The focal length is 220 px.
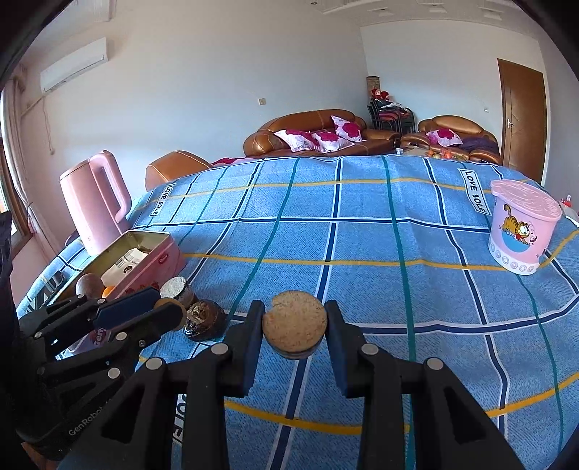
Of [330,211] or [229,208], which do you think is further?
[229,208]

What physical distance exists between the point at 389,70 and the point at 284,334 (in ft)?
15.295

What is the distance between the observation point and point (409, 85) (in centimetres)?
272.5

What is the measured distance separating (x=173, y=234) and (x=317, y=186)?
258 mm

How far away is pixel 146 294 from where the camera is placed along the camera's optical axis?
137 millimetres

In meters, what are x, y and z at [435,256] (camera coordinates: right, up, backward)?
(0.156, -0.008, -0.205)

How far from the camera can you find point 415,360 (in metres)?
0.124

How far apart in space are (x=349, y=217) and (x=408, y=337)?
0.183 meters

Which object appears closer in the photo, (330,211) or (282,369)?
(282,369)

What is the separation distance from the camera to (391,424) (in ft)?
0.135

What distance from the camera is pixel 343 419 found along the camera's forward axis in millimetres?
104

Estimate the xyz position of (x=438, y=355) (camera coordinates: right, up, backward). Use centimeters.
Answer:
(10.6, -7.7, -12.1)

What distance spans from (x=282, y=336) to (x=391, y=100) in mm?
4460

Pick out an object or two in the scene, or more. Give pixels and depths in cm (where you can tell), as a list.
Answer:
- dark shiny fruit (203,320): 17.1 cm
- pink lidded Garfield tub (521,231)
- pink kettle (95,203)
- flat-topped brown fruit (295,327): 10.2 cm

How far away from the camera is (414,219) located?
25.9cm

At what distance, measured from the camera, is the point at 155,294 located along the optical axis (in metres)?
0.144

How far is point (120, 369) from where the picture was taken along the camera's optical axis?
0.231 feet

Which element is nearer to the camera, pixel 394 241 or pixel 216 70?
pixel 394 241
